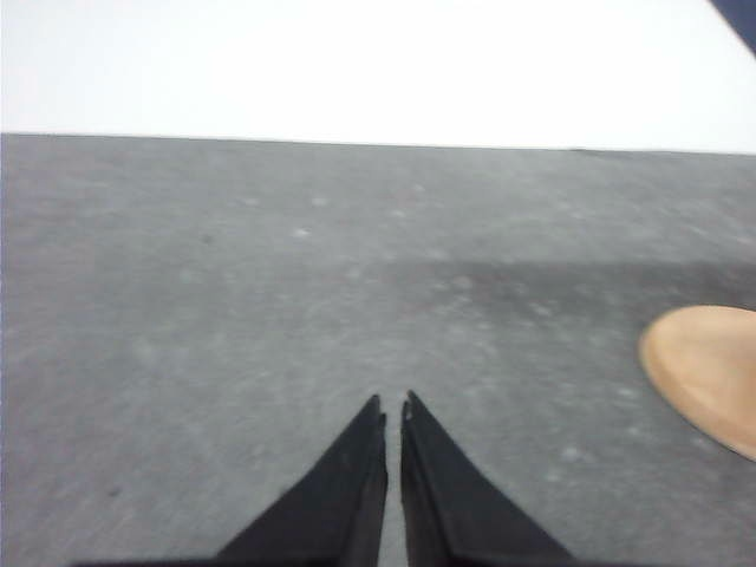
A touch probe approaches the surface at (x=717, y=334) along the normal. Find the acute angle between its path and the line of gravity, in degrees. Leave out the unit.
3
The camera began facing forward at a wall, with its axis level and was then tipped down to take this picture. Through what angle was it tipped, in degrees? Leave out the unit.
31
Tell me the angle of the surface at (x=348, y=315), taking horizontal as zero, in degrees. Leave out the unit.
0
